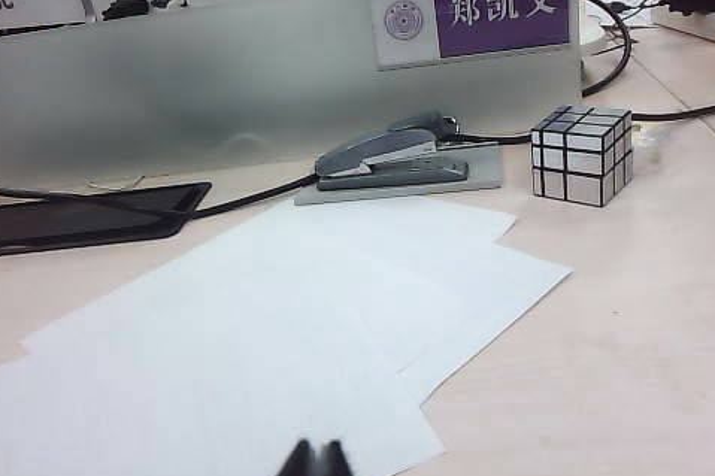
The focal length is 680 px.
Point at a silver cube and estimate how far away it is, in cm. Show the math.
Position in the image: (582, 152)
Opposite edges: (532, 154), (633, 158)
Span in the image = sqrt((633 - 532)^2 + (158 - 154)^2) = 101 px
Physical span ≈ 7.7 cm
Distance from the camera = focal length * physical span / span in the image = 680 * 7.7 / 101 = 51.8 cm
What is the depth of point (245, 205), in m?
0.621
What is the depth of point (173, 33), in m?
0.662
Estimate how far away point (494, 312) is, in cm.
41.0
